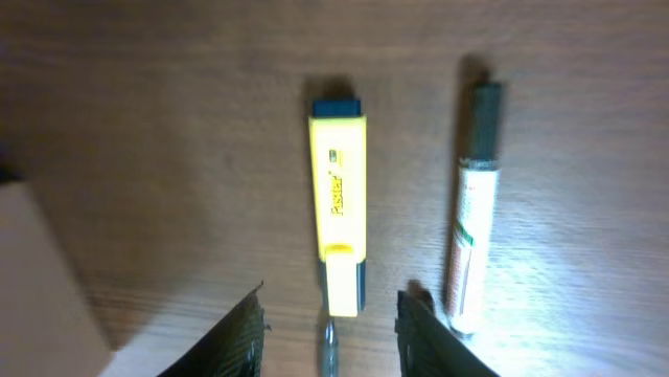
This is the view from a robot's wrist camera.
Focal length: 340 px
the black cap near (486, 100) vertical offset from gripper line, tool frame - 0.045 meters up
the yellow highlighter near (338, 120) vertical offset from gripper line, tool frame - 0.035 meters up
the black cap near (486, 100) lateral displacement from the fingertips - 0.066 meters to the right
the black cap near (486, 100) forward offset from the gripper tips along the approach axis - 0.076 meters
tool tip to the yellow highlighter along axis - 0.079 meters
